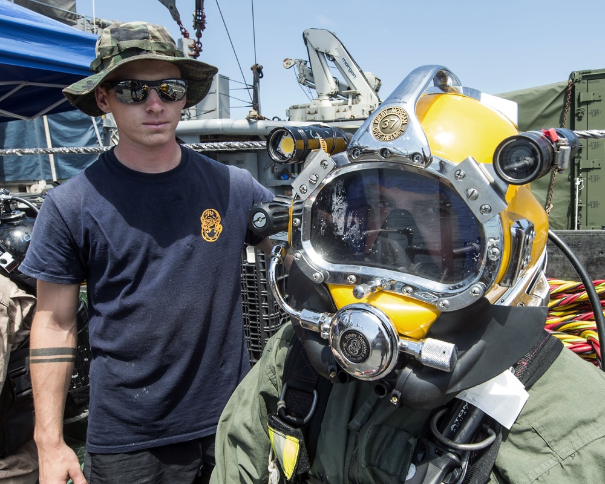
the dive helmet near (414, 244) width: 14.8 inches.
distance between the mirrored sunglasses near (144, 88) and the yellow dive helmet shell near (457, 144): 22.8 inches.
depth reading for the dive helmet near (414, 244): 35.3 inches.
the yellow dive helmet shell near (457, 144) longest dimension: 12.3 inches.
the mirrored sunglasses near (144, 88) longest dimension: 5.6 inches.
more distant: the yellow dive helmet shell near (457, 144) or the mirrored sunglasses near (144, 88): The mirrored sunglasses.
